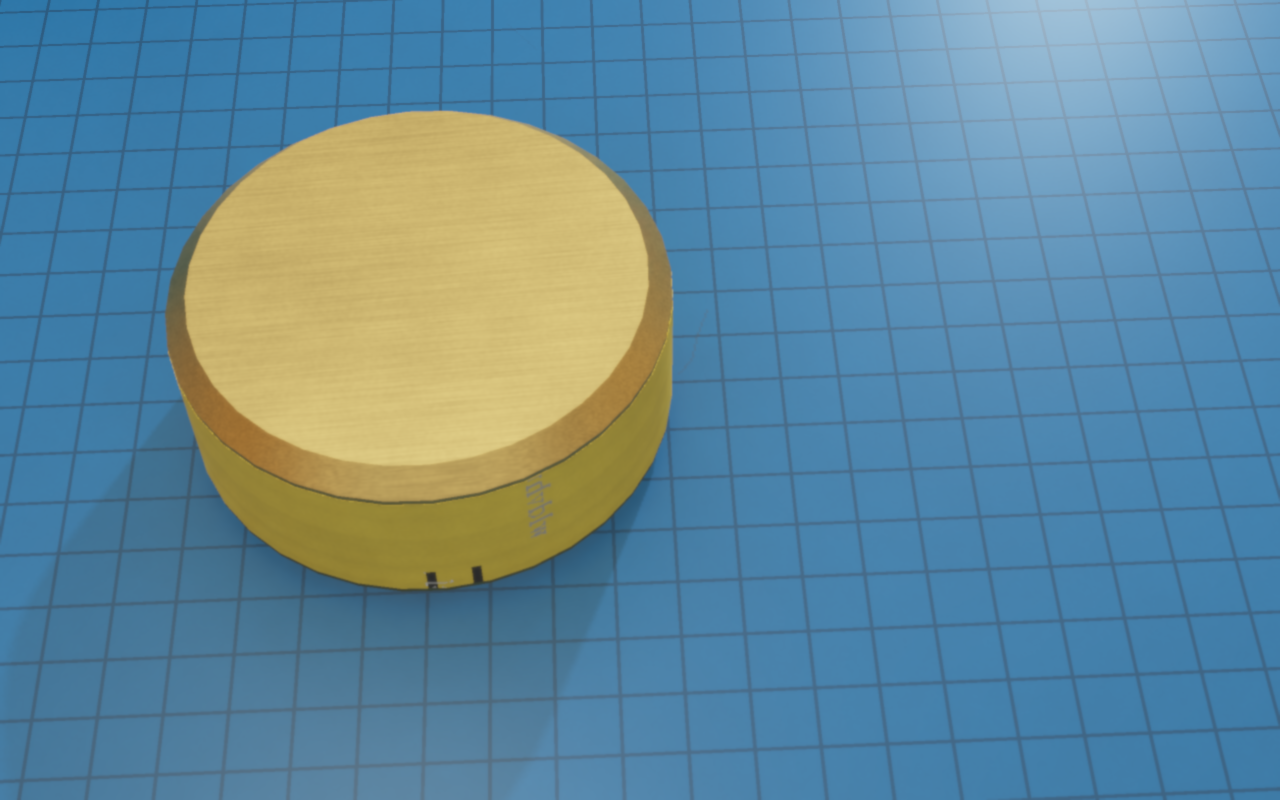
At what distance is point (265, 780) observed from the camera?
30.3 cm

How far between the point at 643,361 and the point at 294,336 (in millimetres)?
57

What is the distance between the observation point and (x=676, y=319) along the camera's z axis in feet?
1.177

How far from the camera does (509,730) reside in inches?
12.14

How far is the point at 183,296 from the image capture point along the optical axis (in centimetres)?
31.7

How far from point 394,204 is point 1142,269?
0.468ft

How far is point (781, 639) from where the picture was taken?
1.043 feet

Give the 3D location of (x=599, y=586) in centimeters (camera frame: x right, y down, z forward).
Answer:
(-0.7, 3.2, 32.4)

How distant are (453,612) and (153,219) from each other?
109mm

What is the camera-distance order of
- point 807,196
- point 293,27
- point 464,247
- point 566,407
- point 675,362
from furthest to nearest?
point 293,27, point 807,196, point 675,362, point 464,247, point 566,407

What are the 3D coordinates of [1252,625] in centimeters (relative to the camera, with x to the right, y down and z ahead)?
(10.2, 3.7, 31.9)

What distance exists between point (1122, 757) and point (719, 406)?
9.3 centimetres

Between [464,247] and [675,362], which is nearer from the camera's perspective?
[464,247]

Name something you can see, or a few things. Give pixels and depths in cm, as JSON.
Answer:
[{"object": "can", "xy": [425, 348], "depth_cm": 31.0}]

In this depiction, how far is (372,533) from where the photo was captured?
30.5cm

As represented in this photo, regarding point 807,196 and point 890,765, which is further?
point 807,196

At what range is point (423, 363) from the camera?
30.8 centimetres

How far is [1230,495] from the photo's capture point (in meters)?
0.334
